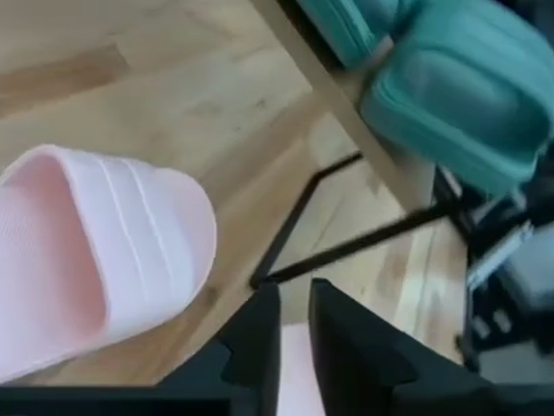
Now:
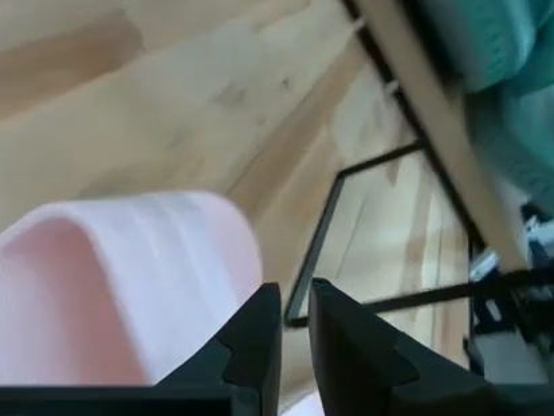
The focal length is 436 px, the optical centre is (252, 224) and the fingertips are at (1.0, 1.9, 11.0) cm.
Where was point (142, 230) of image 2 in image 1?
[107, 178]
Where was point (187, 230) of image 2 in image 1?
[143, 184]
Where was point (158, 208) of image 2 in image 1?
[122, 164]
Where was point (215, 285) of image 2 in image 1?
[169, 235]
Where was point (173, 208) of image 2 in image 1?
[134, 166]
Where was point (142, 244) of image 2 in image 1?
[107, 190]
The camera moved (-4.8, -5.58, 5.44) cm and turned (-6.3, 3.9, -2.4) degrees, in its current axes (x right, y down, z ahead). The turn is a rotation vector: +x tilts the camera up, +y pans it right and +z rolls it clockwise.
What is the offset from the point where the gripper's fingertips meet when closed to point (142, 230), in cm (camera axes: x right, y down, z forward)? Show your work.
Same point in image 1: (107, 178)
Lens distortion: small
With the camera's turn undone = (107, 178) rotated by (6.3, -3.9, 2.4) degrees = (73, 120)
Disparity in y = 120 - 230 = -110 px
Pixels from centre = 120 - 224 = -104 px
Depth = (focal length * move down - pixels from centre * move ahead) / disparity = (436 * (-5.58) - (-104) * 5.44) / (-110) = (-2432.88 - (-565.76)) / (-110) = -1867.12 / (-110) = 17.0 cm
Right of the camera = (x - centre x) * depth / focal length = (142 - 252) * 17.0 / 436 = -4.3 cm
Down from the camera = (y - centre y) * depth / focal length = (230 - 224) * 17.0 / 436 = 0.2 cm
Offset = (right, down, depth) - fingertips = (-4.3, 0.2, 17.0) - (1.0, 1.9, 11.0) = (-5.3, -1.7, 6.0) cm
Would the fingertips close on that exact spot? no
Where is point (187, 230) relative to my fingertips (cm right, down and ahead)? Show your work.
Same point in image 1: (143, 184)
Lens distortion: small
With the camera's turn undone = (143, 184) rotated by (6.3, -3.9, 2.4) degrees = (112, 128)
Disparity in y = 128 - 230 = -102 px
Pixels from centre = 128 - 224 = -96 px
Depth = (focal length * move down - pixels from centre * move ahead) / disparity = (436 * (-5.58) - (-96) * 5.44) / (-102) = (-2432.88 - (-522.24)) / (-102) = -1910.64 / (-102) = 18.7 cm
Right of the camera = (x - centre x) * depth / focal length = (187 - 252) * 18.7 / 436 = -2.8 cm
Down from the camera = (y - centre y) * depth / focal length = (230 - 224) * 18.7 / 436 = 0.3 cm
Offset = (right, down, depth) - fingertips = (-2.8, 0.3, 18.7) - (1.0, 1.9, 11.0) = (-3.8, -1.6, 7.7) cm
Would the fingertips close on that exact spot? no
